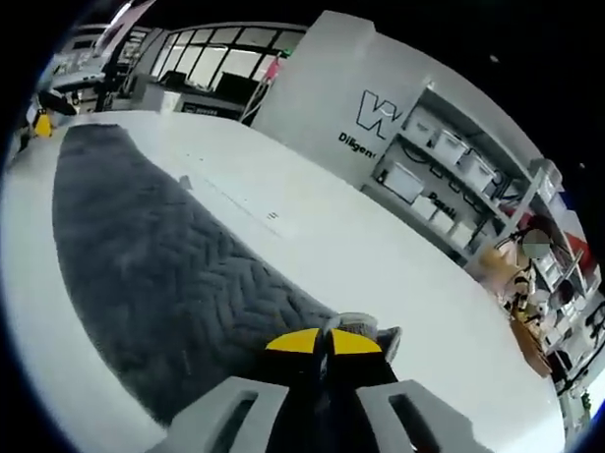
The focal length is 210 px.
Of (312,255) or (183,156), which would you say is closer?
(312,255)

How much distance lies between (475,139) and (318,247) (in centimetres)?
244.6

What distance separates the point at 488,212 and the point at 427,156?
3.514ft

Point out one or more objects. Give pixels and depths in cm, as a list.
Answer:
- dark grey herringbone-textured towel [149, 255]: 13.8 cm

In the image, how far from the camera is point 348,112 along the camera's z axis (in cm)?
221.7

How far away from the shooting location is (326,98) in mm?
2236

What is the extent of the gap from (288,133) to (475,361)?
2.765 metres

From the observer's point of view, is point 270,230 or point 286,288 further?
point 270,230

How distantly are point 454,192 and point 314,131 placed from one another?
6.183 ft

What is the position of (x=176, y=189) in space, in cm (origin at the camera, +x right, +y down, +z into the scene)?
(-15.1, -4.6, 21.4)

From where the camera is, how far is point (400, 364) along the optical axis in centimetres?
17.6

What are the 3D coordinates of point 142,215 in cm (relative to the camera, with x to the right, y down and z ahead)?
(-16.0, -1.3, 16.2)

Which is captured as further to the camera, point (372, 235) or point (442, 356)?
point (372, 235)

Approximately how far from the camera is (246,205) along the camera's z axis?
0.310m

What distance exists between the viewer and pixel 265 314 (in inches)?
6.10

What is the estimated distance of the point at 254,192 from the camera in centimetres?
36.3

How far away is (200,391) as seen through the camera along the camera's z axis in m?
0.081

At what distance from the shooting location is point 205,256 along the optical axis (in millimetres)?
168
